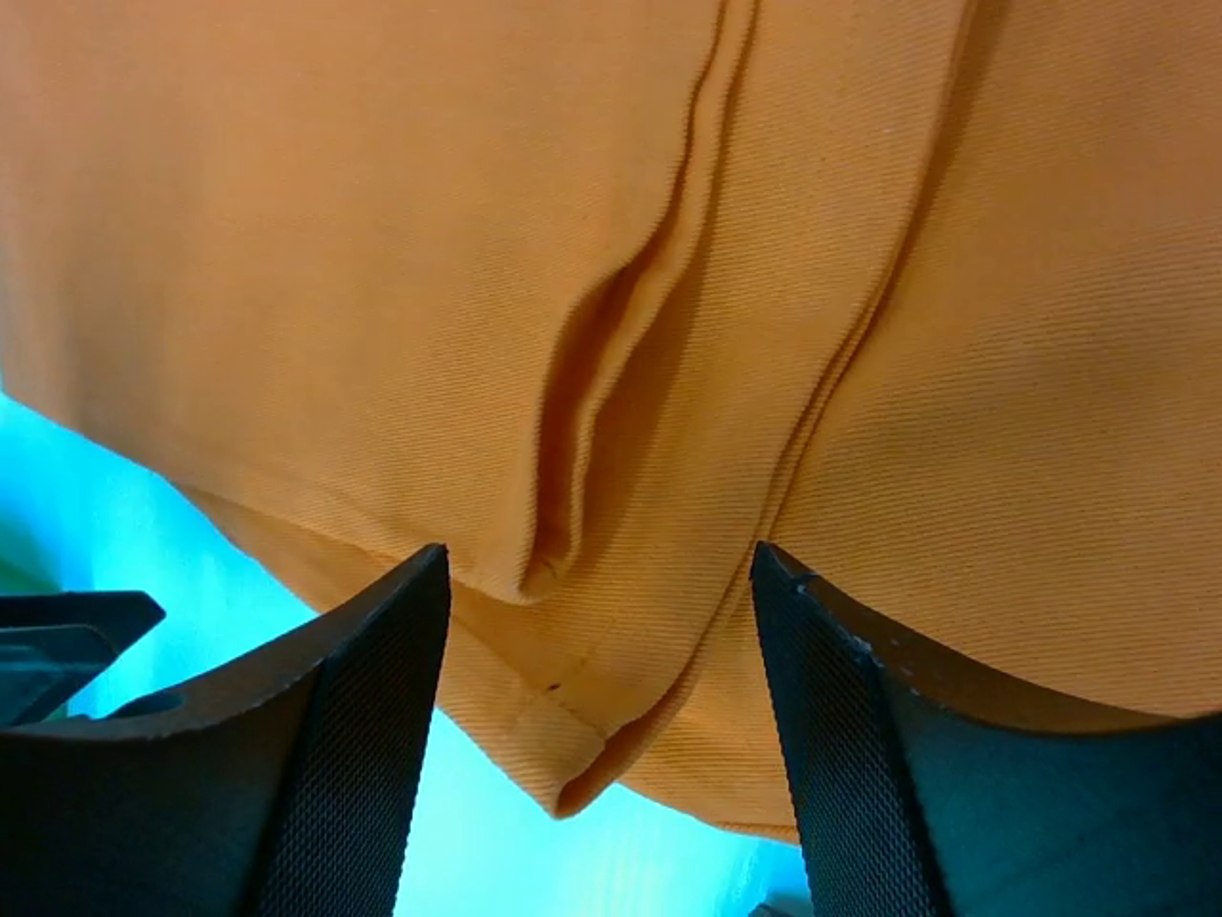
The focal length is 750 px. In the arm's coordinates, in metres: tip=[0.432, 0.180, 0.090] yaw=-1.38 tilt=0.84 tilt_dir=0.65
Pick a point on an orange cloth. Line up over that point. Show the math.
Orange cloth: pixel (596, 297)
Spot straight below the gripper: (670, 525)
Gap right in the image ≈ -0.022 m
Gap up in the image ≈ 0.056 m
Image right, in the arm's axes = (cos(yaw), sin(yaw)) = (cos(-1.38), sin(-1.38)) = (0.190, -0.982)
Image up, in the arm's axes = (-sin(yaw), cos(yaw)) = (0.982, 0.190)
Move = gap right × image right + gap up × image up = -0.022 × (0.190, -0.982) + 0.056 × (0.982, 0.190) = (0.051, 0.032) m
Target = tip + move = (0.432, 0.180) + (0.051, 0.032) = (0.483, 0.212) m
Length of the move = √(0.051² + 0.032²) = 0.060 m
Lined up before the move (within 0.02 m)? 0.060 ≥ 0.02, so no
